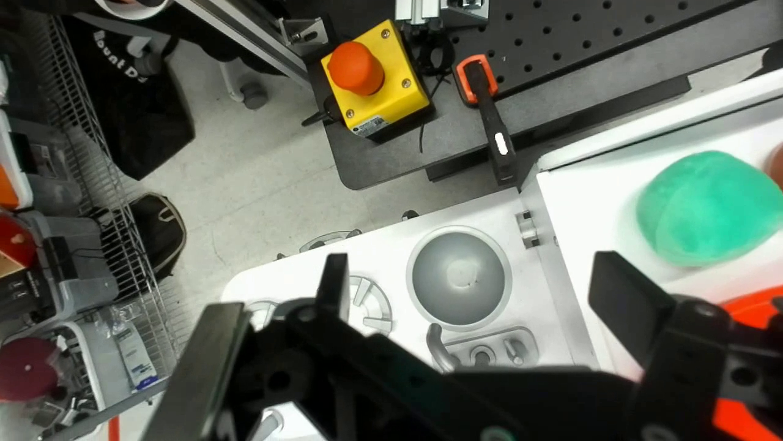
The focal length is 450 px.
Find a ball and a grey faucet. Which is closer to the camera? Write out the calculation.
Ball: pixel (709, 208), depth ≈ 23.2 cm
Grey faucet: pixel (438, 349), depth ≈ 56.2 cm
Depths: 23.2 < 56.2
Closer to the camera: ball
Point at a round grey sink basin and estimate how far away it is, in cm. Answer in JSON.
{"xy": [459, 278], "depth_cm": 73.6}
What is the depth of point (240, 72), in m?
1.30
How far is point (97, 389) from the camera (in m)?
1.12
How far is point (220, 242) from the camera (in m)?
1.35
